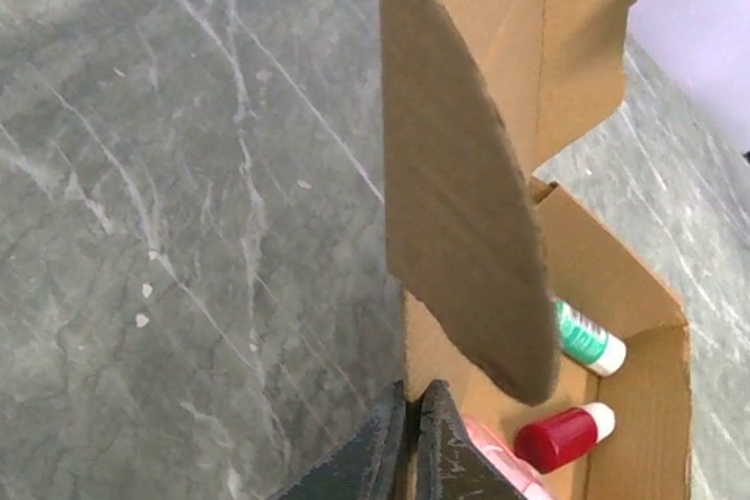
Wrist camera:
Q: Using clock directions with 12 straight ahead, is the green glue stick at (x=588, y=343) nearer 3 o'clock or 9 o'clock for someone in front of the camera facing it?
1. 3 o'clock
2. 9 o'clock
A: 2
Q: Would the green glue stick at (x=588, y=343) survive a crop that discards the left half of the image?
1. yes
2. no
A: 1
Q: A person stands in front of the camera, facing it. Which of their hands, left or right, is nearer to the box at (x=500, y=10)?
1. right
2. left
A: 2
